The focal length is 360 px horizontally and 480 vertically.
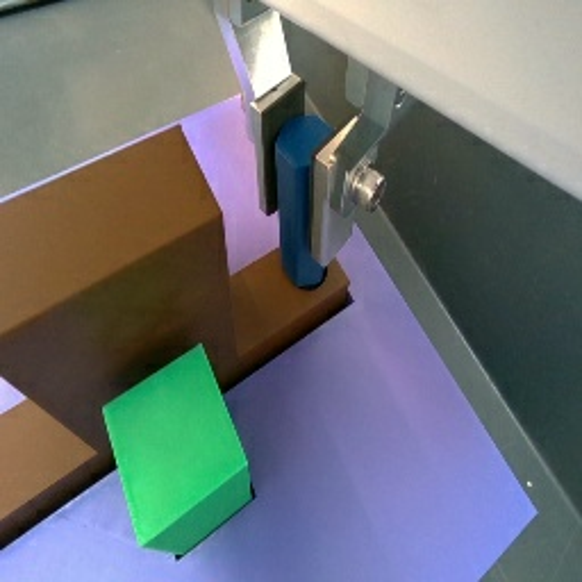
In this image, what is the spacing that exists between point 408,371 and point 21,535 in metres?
0.165

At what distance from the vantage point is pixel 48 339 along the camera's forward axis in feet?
0.273

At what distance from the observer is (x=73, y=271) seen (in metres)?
0.083

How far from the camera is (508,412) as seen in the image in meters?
0.215

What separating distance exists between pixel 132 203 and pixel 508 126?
0.084 metres

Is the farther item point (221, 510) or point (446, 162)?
point (446, 162)

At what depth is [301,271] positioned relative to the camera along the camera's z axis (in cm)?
15.8

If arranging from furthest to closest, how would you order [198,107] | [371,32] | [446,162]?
[198,107]
[446,162]
[371,32]

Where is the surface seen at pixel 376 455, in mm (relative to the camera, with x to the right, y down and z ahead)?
(39, 52, 149)

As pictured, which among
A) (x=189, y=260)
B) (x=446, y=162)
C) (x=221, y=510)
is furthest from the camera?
(x=446, y=162)

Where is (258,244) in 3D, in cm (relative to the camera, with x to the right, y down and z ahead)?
(-1.4, -1.9, 18.9)

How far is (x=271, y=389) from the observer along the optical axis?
15.7 cm

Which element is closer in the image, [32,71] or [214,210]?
[214,210]

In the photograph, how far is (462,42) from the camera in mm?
61

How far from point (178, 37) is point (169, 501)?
339mm

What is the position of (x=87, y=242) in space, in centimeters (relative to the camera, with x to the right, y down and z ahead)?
(-4.8, -0.9, 8.7)

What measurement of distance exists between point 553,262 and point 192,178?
0.619 ft

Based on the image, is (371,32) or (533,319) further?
(533,319)

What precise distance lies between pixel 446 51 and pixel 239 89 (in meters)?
0.277

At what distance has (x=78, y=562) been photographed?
128 mm

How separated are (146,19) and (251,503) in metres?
0.354

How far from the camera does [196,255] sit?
0.312 ft

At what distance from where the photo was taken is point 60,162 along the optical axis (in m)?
0.269
